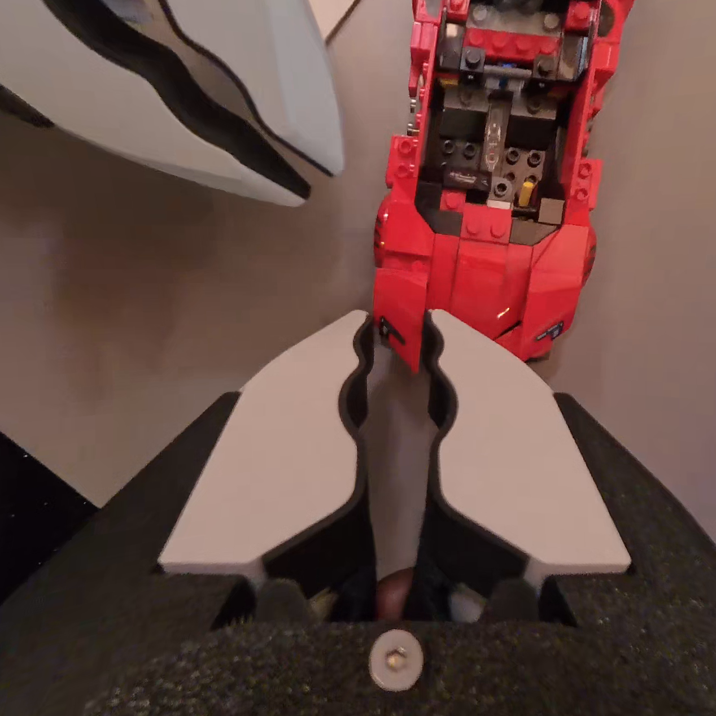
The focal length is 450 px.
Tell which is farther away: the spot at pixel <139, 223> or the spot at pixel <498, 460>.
the spot at pixel <139, 223>
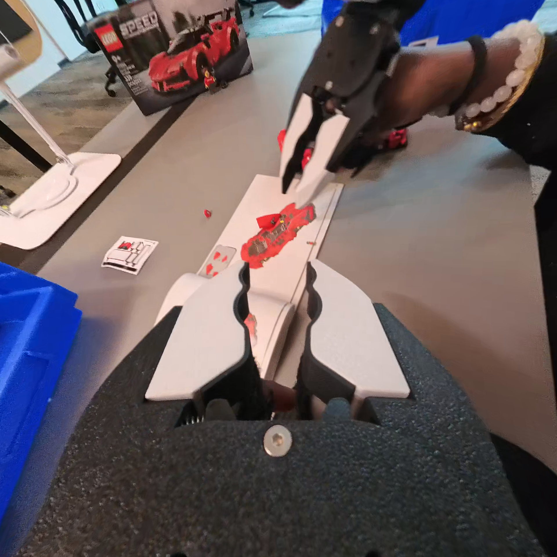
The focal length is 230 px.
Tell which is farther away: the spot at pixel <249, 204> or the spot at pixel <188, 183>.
the spot at pixel <188, 183>
